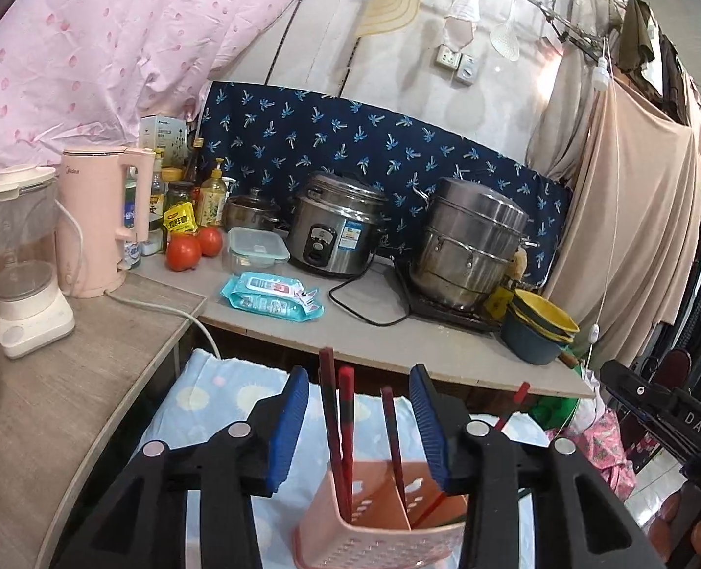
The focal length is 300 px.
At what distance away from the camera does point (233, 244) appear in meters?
0.659

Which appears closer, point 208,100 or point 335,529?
point 335,529

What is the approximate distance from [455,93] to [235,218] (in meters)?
0.932

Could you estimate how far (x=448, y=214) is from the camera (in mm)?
708

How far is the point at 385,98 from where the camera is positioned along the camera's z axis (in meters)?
0.958

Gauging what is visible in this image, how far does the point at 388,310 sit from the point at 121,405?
61.8 centimetres

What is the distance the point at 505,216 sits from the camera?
0.656 m

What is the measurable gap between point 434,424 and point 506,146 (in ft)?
4.212

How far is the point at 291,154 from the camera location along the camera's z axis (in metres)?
0.951

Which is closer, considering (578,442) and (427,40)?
(578,442)

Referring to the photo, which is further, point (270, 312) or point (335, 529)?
point (270, 312)

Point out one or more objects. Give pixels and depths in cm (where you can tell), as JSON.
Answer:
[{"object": "blender", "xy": [19, 269]}, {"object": "wipes pack", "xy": [269, 296], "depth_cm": 55.1}, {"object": "light blue spotted cloth", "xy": [220, 401], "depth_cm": 35.2}, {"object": "steel steamer pot", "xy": [470, 250], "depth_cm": 68.2}, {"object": "grey counter", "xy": [308, 333], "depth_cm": 54.9}, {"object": "pink kettle", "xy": [95, 230]}]

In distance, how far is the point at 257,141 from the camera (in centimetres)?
92.9

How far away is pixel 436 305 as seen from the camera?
0.757 m

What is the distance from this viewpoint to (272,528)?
0.221 m

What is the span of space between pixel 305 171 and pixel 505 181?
2.394 ft

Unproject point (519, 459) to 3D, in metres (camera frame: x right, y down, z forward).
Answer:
(0.047, 0.049, 0.064)

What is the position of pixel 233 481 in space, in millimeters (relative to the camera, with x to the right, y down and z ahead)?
(-28, 45, 55)
